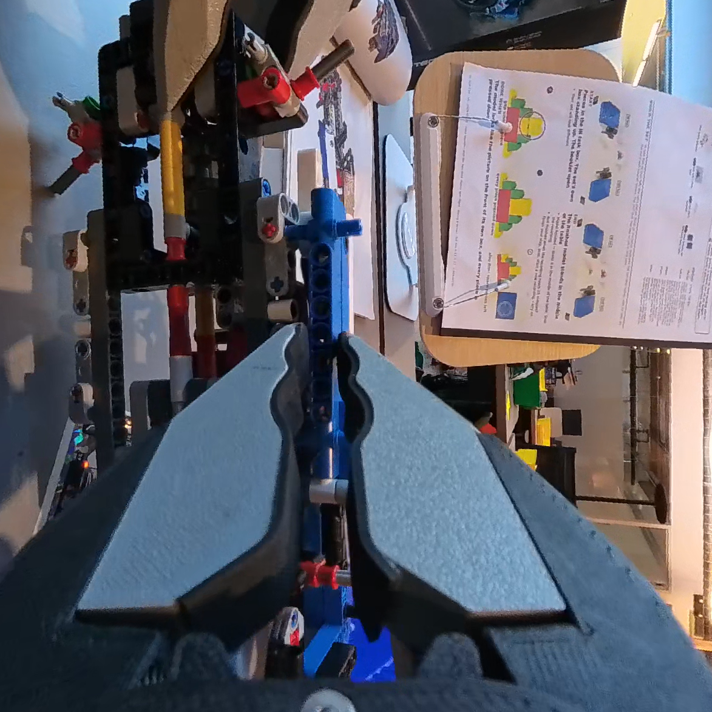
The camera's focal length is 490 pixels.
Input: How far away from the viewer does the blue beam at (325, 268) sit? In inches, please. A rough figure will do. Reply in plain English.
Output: The blue beam at (325, 268) appears at a camera distance of 6 inches.
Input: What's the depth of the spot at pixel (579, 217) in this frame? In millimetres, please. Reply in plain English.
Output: From the lens, the spot at pixel (579, 217) is about 595 millimetres away.
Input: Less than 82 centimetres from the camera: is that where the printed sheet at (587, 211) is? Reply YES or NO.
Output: YES.
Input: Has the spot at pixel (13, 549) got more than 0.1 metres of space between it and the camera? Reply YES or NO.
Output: YES.
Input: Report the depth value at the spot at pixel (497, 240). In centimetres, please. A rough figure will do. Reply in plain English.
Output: The depth of the spot at pixel (497, 240) is 58 centimetres.
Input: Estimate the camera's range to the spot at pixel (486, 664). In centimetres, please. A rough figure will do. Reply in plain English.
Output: From where the picture was taken, the spot at pixel (486, 664) is about 6 centimetres away.
